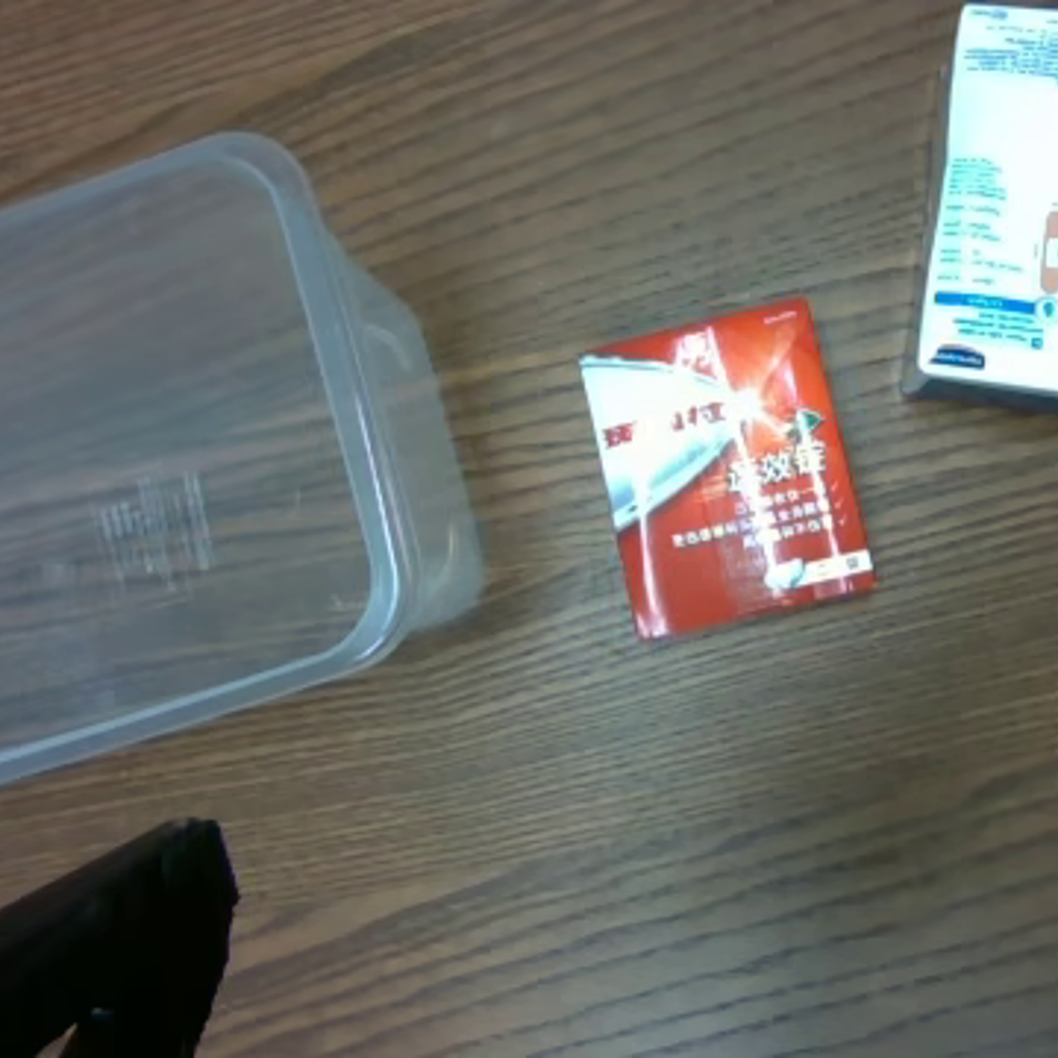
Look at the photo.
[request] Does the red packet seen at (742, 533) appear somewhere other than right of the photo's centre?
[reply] no
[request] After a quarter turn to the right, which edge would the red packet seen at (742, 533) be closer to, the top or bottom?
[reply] bottom
